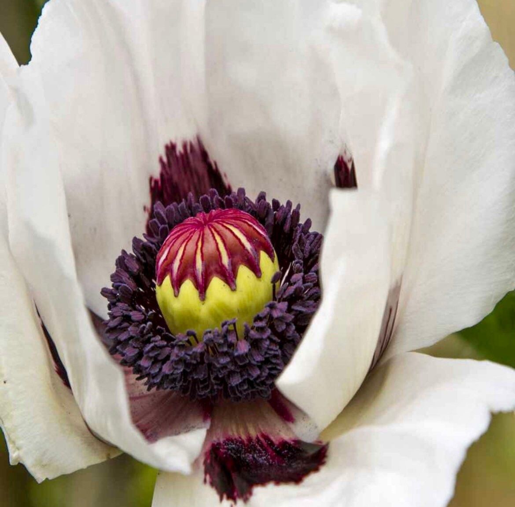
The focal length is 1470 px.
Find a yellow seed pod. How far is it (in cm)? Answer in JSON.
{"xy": [215, 272], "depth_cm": 27.3}
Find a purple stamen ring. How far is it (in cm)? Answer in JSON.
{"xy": [223, 342], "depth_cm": 27.0}
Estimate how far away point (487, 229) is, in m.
0.237
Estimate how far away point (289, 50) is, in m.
0.283
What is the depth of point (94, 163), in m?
0.290
